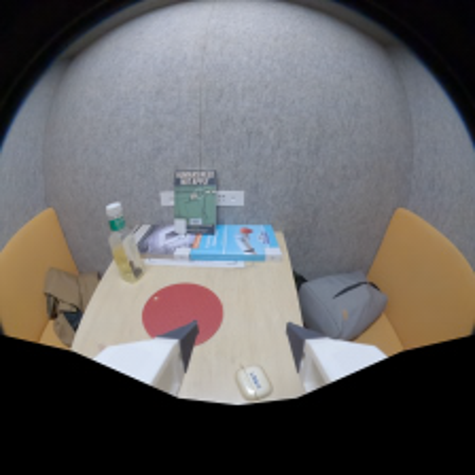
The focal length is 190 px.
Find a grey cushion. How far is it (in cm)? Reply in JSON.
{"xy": [340, 304], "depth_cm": 51.2}
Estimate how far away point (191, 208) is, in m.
0.580
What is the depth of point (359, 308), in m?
0.494
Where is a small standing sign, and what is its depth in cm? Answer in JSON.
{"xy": [196, 200], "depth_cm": 57.5}
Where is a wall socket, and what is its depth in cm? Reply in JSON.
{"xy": [230, 198], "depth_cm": 61.5}
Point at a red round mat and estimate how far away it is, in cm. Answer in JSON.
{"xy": [183, 312], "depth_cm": 35.0}
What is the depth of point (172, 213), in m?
0.641
